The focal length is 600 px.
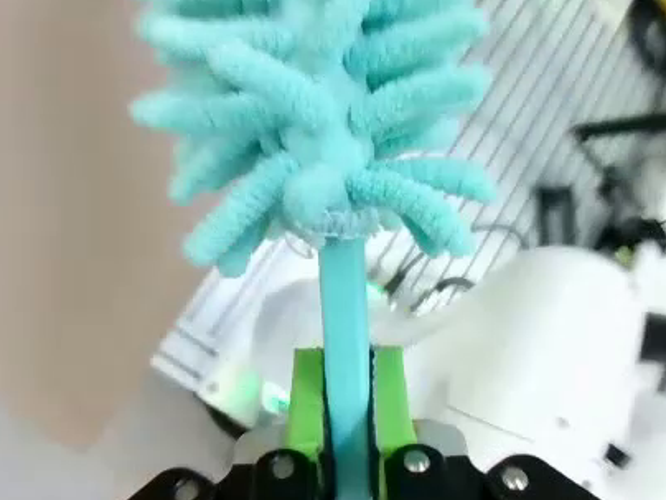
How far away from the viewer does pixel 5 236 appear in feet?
1.33

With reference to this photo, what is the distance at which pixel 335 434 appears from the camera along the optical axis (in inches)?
5.15

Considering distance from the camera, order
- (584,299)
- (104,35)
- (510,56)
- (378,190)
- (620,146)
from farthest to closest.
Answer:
(620,146) → (510,56) → (104,35) → (584,299) → (378,190)

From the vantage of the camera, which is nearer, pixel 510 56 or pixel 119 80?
pixel 119 80

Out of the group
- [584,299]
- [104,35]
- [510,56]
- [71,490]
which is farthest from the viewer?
[71,490]

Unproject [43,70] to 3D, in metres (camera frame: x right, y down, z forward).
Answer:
(-0.223, -0.137, 0.410)

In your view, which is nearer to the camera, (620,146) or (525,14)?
(525,14)

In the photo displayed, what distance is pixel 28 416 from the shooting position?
0.42 m

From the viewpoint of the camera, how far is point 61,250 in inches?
16.77

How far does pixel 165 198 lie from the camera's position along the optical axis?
46.1 cm

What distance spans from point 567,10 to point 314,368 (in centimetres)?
91.1

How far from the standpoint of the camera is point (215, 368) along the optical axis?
25.00 inches

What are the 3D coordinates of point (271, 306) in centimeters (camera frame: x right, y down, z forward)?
(-6.7, 6.1, 64.9)

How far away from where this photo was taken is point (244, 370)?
0.65m

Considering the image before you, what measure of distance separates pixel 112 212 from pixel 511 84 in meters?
0.59

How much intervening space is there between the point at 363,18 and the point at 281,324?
0.54m

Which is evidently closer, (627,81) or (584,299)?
(584,299)

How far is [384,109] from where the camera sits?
11.0cm

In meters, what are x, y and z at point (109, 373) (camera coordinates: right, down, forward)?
(-0.178, 0.098, 0.447)

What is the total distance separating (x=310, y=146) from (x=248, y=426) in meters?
0.58

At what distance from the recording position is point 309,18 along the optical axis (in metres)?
0.10

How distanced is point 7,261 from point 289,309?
305 millimetres

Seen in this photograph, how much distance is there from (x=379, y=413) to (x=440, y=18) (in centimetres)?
8.1
